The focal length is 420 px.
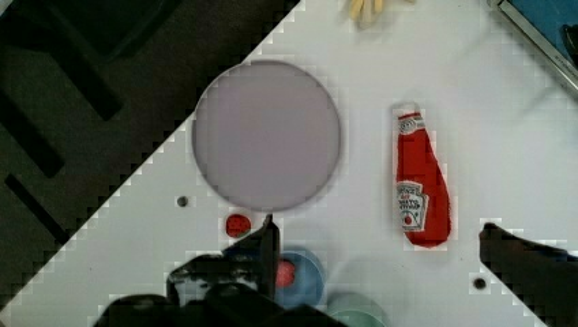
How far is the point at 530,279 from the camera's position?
0.454 ft

